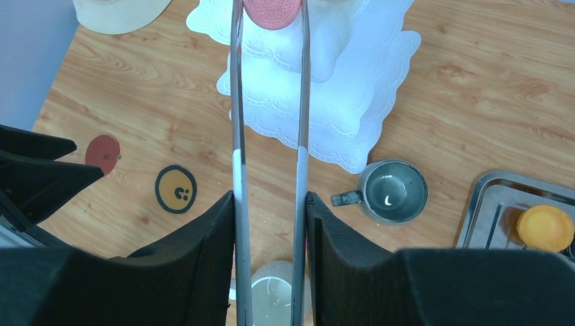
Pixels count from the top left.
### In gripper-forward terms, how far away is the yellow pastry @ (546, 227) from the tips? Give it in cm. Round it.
That'd be 10 centimeters.

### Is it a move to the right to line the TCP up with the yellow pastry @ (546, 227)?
Yes.

